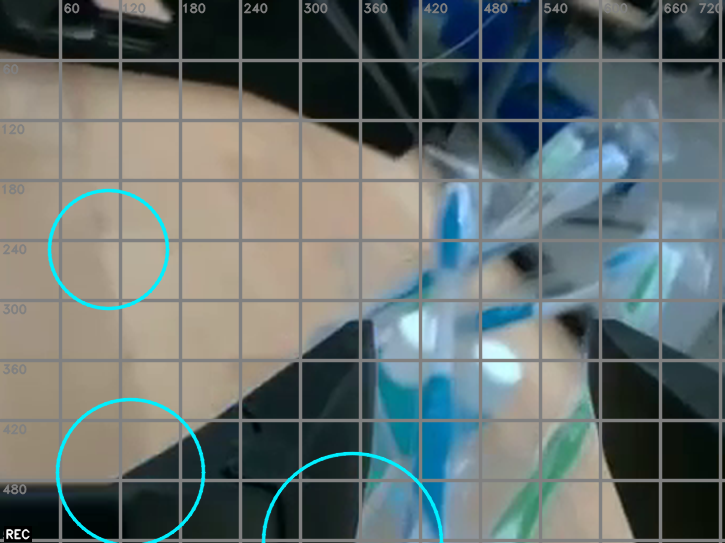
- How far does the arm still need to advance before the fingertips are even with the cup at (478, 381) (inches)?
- Approx. 5.1 inches.
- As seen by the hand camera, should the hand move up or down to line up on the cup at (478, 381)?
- Down.
